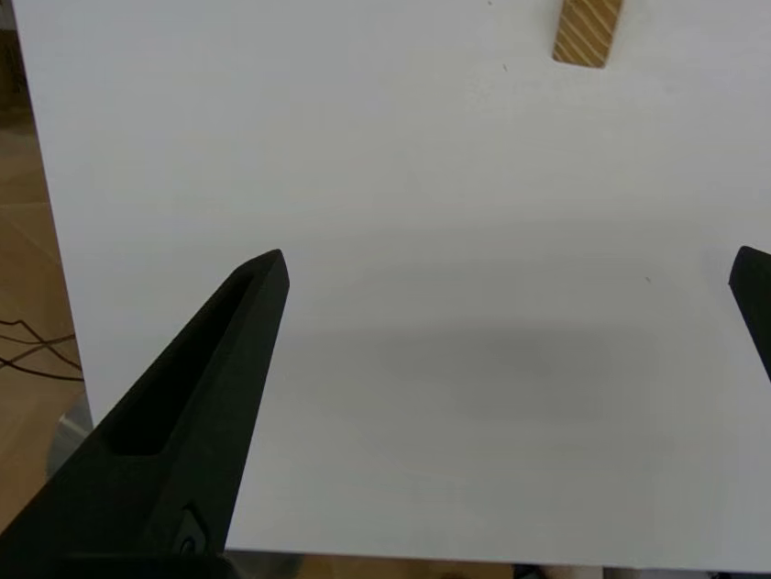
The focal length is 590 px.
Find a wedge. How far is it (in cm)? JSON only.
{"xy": [591, 11], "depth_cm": 25.1}
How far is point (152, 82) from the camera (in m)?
0.301
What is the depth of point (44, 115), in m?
0.312
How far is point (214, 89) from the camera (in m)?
0.298
